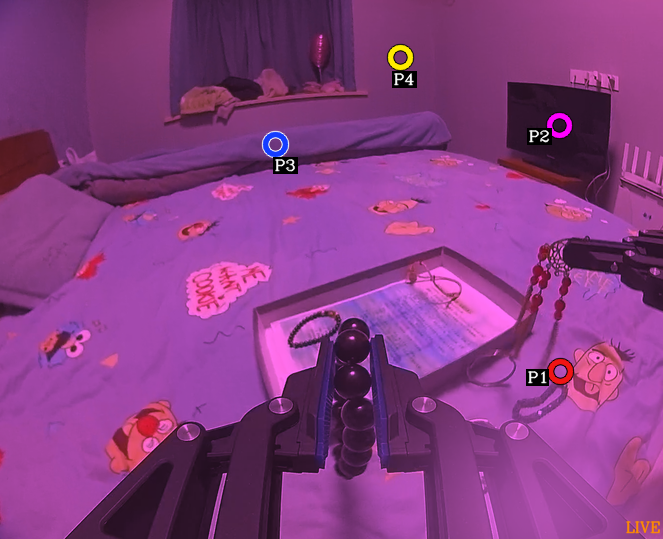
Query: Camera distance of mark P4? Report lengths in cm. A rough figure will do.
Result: 209 cm
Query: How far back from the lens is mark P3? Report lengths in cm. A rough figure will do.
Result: 117 cm
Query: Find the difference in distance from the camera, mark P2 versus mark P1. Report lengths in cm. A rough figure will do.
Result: 89 cm
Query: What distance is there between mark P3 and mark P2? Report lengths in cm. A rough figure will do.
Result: 145 cm
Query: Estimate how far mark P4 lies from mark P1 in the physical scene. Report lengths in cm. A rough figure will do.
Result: 268 cm
